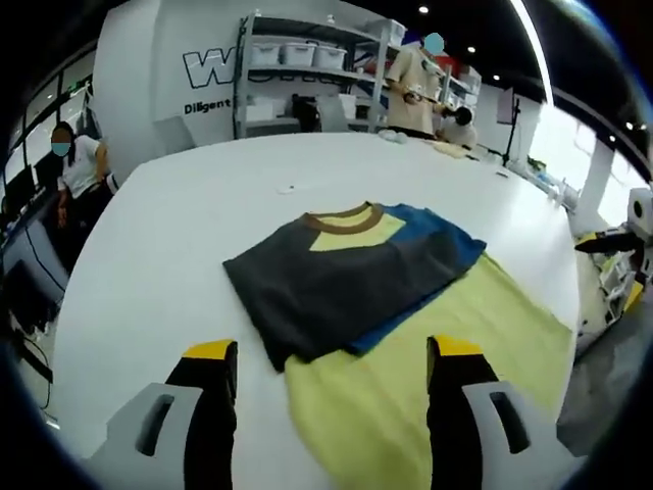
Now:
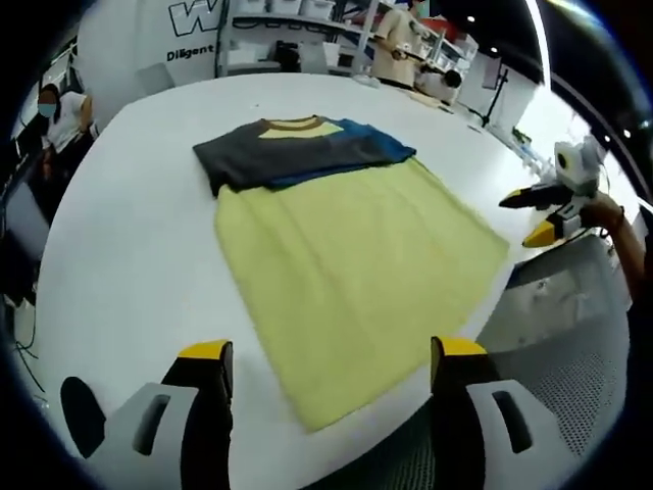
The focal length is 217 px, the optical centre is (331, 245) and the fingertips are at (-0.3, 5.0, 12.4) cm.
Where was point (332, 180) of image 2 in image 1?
[417, 321]
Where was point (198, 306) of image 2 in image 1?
out of view
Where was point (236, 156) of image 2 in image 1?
[291, 295]
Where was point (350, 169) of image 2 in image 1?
[433, 297]
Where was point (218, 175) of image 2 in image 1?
[279, 342]
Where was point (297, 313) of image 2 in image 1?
out of view
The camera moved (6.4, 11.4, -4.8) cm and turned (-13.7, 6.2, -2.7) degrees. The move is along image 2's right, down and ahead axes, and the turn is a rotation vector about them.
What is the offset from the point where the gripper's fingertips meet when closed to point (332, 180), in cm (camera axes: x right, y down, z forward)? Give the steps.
Same point in image 1: (417, 321)
Lens distortion: too large to triangulate
Depth by eye ≈ 26.9 cm
Right of the camera ≈ 0.0 cm
Down from the camera ≈ -8.3 cm
From the fingertips = (right, down, depth) − fingertips = (0.0, -8.3, 26.9) − (-0.3, 5.0, 12.4) = (0.3, -13.3, 14.5) cm
Is that point where the fingertips would close? no
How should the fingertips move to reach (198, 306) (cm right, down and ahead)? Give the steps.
Same point in image 1: out of view, so can't triangulate
Depth by eye ≈ 14.2 cm
Right of the camera ≈ -10.5 cm
Down from the camera ≈ 4.8 cm
From the fingertips = (right, down, depth) − fingertips = (-10.5, 4.8, 14.2) − (-0.3, 5.0, 12.4) = (-10.2, -0.2, 1.8) cm
Is that point where the fingertips would close? no
